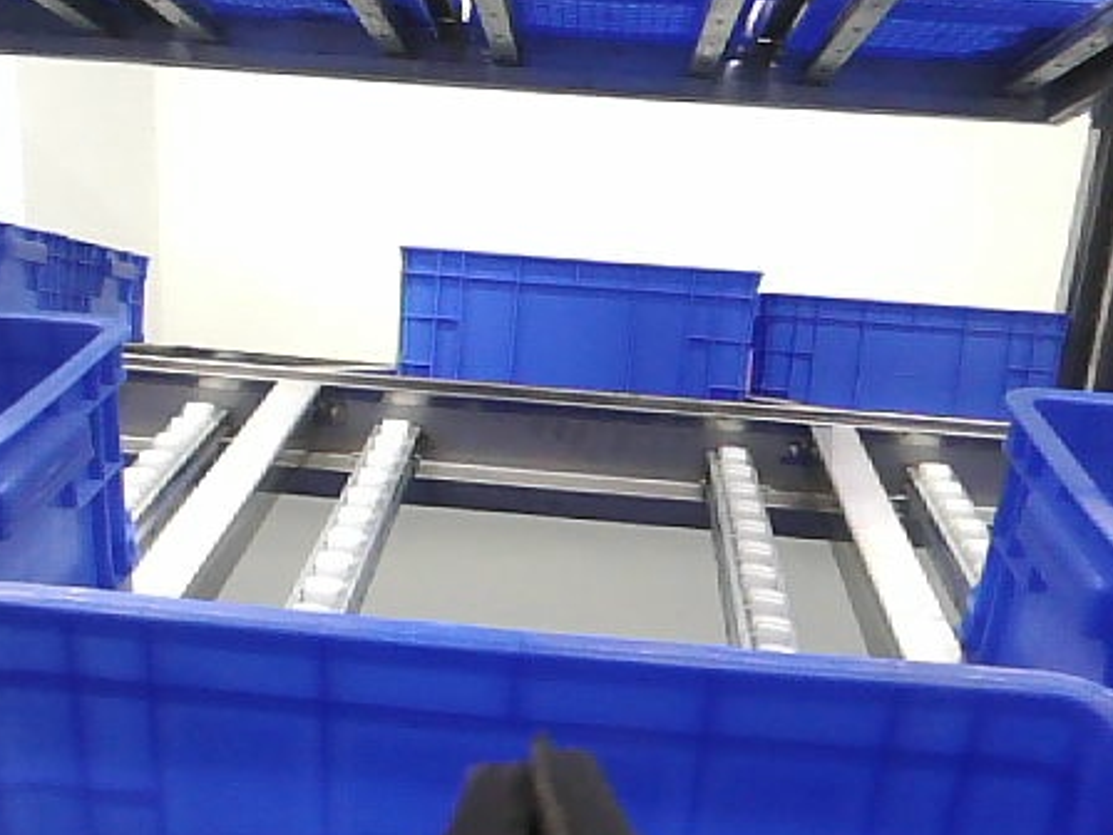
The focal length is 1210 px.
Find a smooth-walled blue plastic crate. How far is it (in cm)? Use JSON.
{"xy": [493, 319], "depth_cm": 137.6}
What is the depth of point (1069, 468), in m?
0.604
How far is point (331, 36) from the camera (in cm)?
178.3
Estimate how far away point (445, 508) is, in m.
1.052
